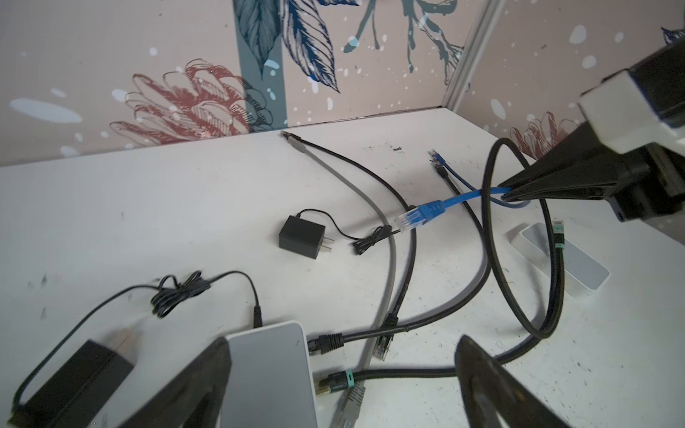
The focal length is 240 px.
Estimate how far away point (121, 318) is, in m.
0.222
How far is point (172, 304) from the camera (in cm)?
20.1
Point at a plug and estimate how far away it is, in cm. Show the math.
Location: (300, 237)
Endpoints: (281, 229), (322, 243)
Apparent size = √((322 − 281)² + (243 − 229)²) = 43 px
Real size ≈ 5.2 cm
Distance = focal length × real size ÷ apparent size = 240 × 5.2 ÷ 43 = 29.0 cm
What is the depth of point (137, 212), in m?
0.307
